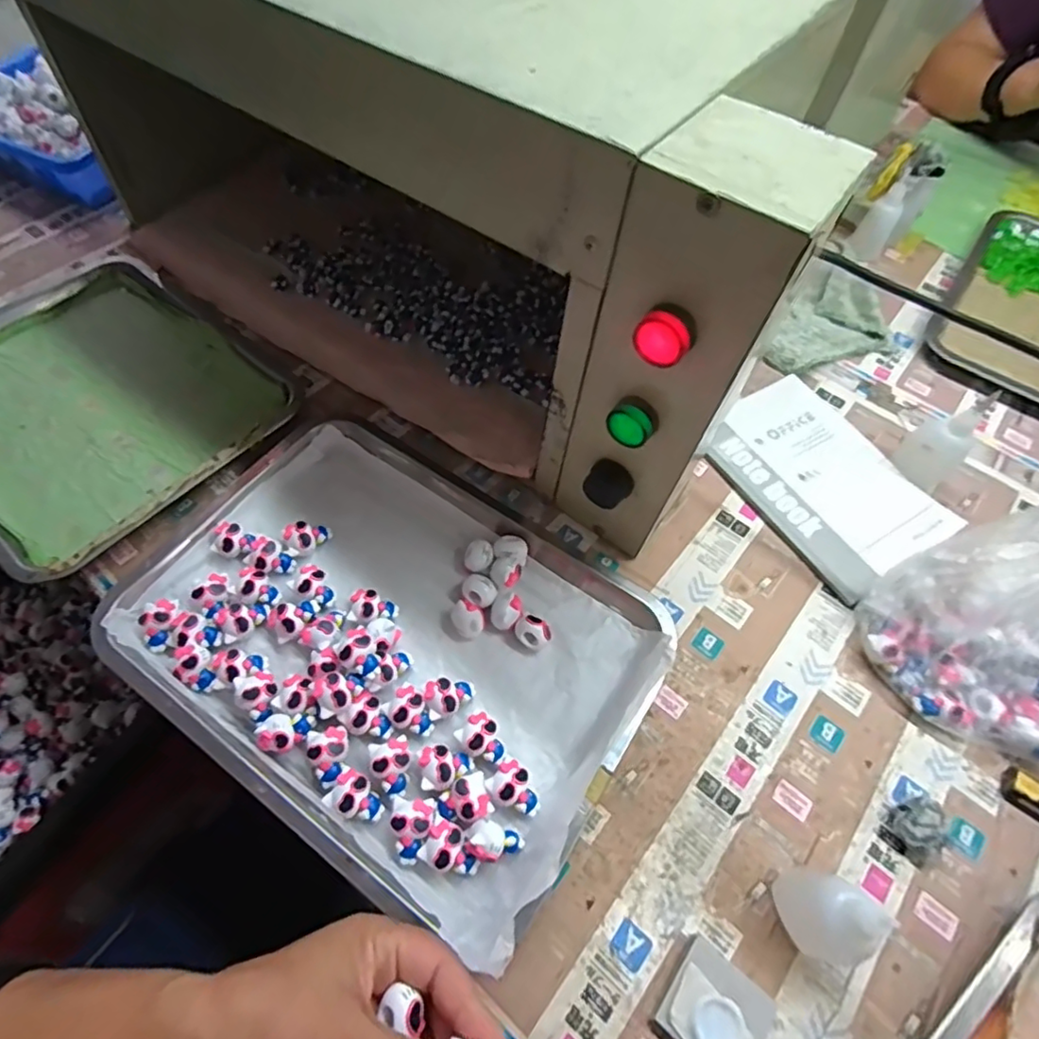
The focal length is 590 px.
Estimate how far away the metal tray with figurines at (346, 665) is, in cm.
42.4
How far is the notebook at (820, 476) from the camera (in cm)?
52.0
